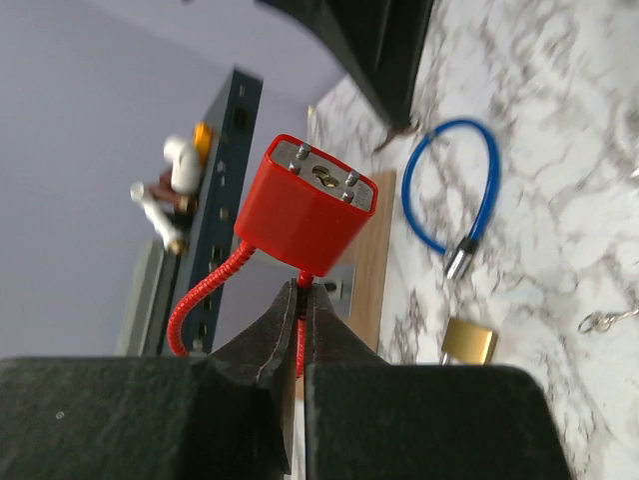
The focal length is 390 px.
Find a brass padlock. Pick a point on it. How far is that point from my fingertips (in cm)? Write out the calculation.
Where the fingertips would meet: pixel (305, 294), depth ≈ 14.9 cm
Brass padlock: pixel (469, 342), depth ≈ 48.8 cm
Forward = object depth − fingertip depth = 48.8 − 14.9 = 33.9 cm
Right of the fingertips ≈ 19.1 cm
Down from the fingertips ≈ 10.3 cm
Total distance = √(forward² + right² + down²) = √(33.9² + 19.1² + 10.3²) = 40.3 cm
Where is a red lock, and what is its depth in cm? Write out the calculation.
Location: (310, 204)
Edge pixels: (280, 260), (332, 157)
Span in the image = √((332 − 280)² + (260 − 157)²) = 115 px
True span ≈ 3.4 cm
Distance = focal length × true span / span in the image = 390 × 3.4 / 115 = 11.5 cm
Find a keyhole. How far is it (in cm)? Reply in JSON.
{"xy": [320, 172], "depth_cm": 11.0}
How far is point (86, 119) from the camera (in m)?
0.722
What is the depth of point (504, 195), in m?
0.514
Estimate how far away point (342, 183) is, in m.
0.110
